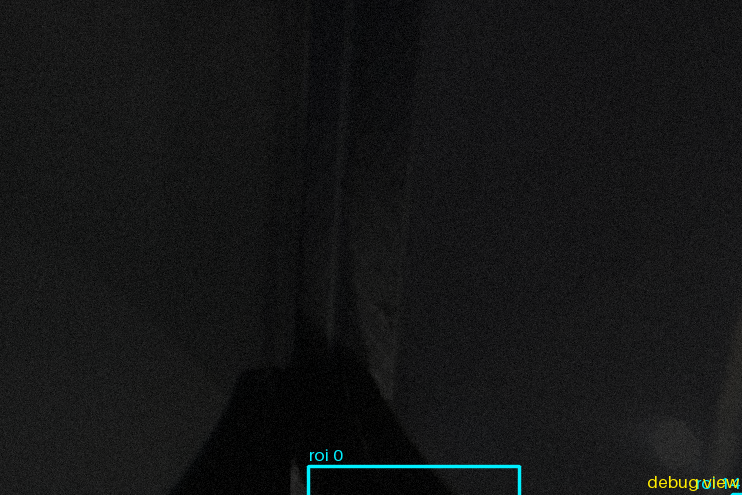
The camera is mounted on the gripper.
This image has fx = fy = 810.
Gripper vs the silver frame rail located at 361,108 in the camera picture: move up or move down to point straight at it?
To aim directly at the silver frame rail located at 361,108, the end effector must shift, in its own camera frame, up.
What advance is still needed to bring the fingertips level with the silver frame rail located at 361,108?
Depth-wise, along the approach, the silver frame rail located at 361,108 lies in front of the fingers by 12 millimetres.
